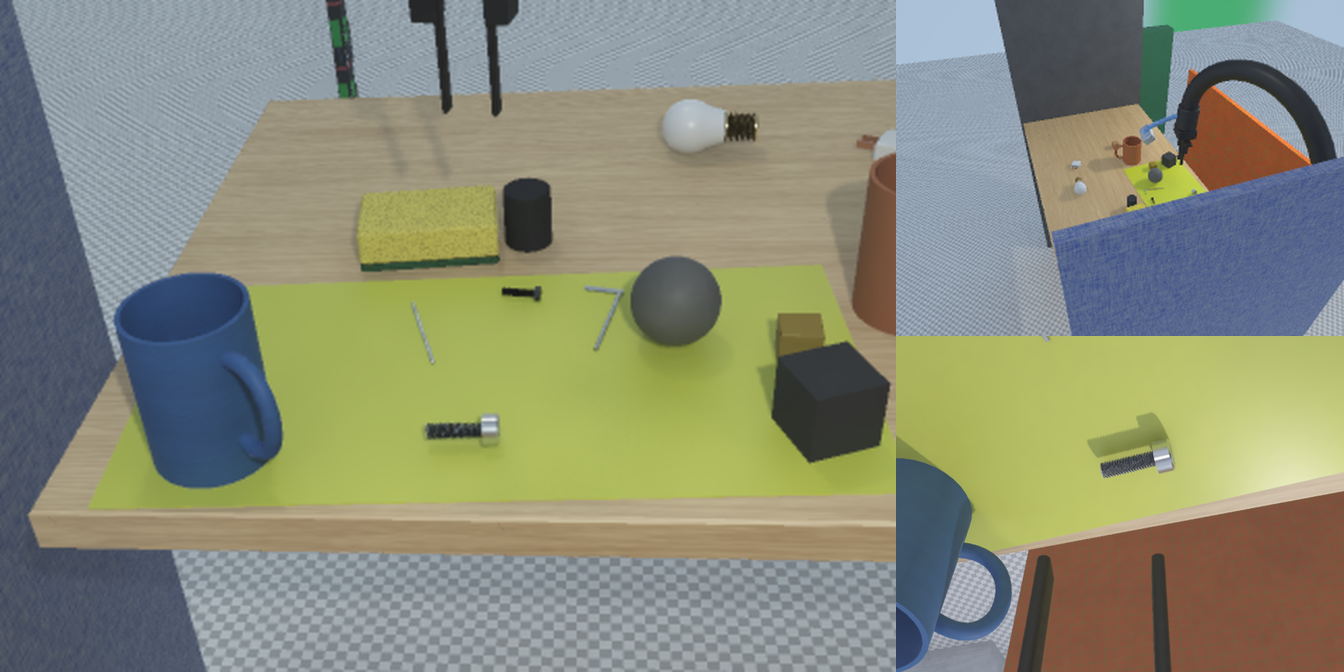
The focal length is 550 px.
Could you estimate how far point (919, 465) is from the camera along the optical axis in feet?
1.08

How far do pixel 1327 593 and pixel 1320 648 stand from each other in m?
0.08

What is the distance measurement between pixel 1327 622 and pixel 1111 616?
26.1cm

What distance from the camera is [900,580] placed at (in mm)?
271

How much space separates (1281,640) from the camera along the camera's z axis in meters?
0.61

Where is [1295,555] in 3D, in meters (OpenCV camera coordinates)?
(0.225, 0.065, 0.694)

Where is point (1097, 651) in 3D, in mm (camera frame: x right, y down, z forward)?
(-27, 179, 661)

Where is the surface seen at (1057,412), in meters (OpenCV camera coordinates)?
(-0.035, -0.051, 0.309)

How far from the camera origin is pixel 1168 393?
30.0cm

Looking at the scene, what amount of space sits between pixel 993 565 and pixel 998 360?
12.6cm

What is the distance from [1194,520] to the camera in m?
0.79

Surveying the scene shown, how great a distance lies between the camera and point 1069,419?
312 millimetres

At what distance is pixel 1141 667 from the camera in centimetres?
62.8

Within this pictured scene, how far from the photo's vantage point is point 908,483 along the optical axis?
12.43 inches

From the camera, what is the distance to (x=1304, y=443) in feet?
1.05

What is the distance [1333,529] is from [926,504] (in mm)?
559
